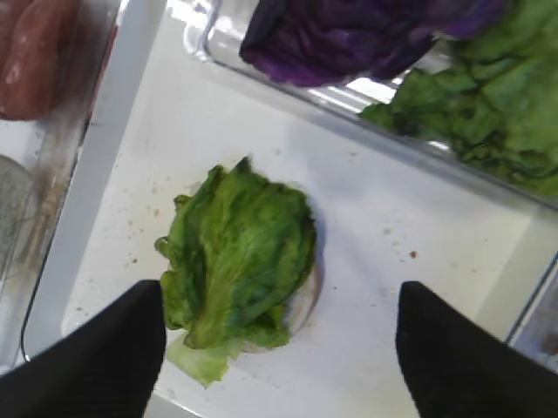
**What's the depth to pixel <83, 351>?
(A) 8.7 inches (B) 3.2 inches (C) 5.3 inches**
B

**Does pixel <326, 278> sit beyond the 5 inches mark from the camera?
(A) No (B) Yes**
B

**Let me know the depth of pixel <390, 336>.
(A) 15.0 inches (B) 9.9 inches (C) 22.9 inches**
B

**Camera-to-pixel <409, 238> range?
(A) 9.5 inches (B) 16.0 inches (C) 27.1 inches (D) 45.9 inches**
A

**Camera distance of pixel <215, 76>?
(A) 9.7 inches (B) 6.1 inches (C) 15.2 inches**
A

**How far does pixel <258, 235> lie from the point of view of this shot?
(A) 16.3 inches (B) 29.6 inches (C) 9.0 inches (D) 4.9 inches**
C

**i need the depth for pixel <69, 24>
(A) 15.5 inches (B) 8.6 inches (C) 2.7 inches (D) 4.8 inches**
B

